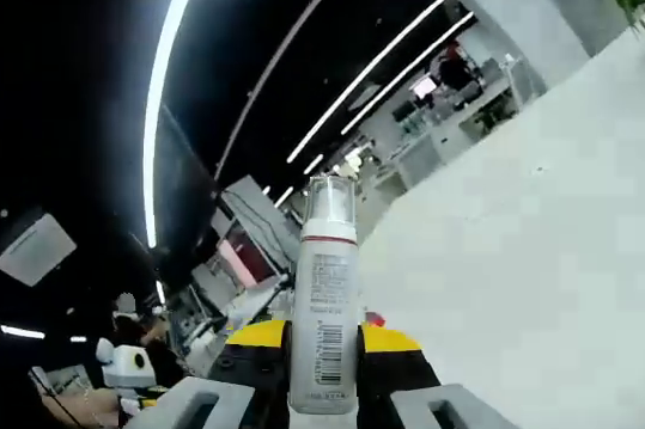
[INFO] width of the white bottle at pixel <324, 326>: 2.8 cm
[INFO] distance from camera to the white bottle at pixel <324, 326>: 9.7 cm
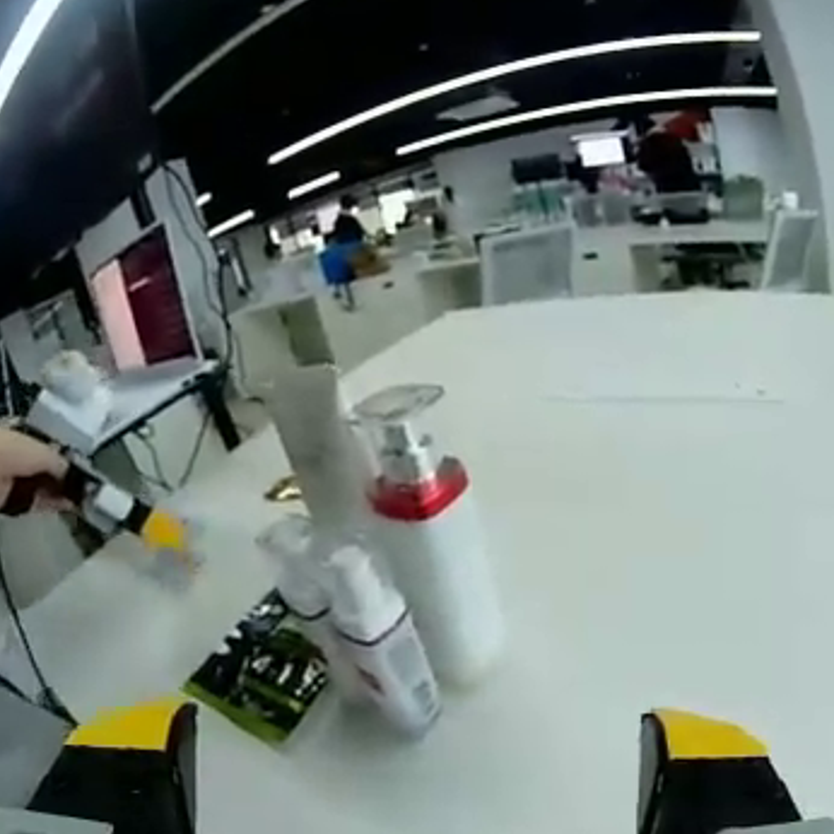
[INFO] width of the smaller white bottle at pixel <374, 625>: 3.4 cm
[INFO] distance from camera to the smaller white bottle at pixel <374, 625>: 21.3 cm
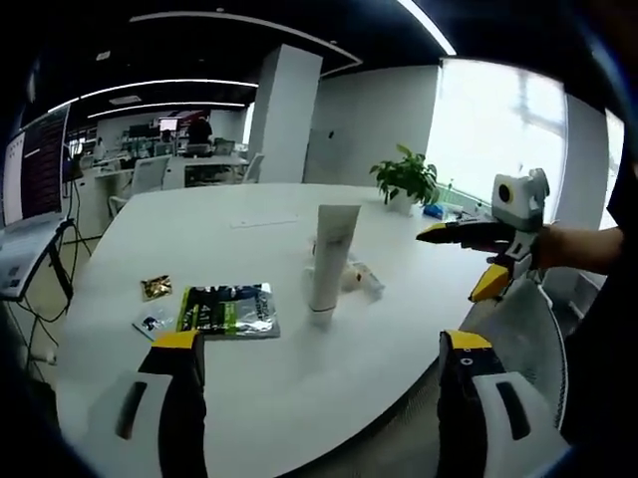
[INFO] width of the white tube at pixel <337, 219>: 4.2 cm
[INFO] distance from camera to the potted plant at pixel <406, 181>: 98.7 cm
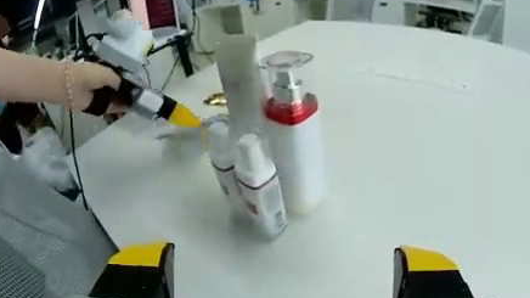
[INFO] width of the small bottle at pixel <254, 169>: 3.3 cm
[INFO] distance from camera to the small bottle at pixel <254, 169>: 19.9 cm
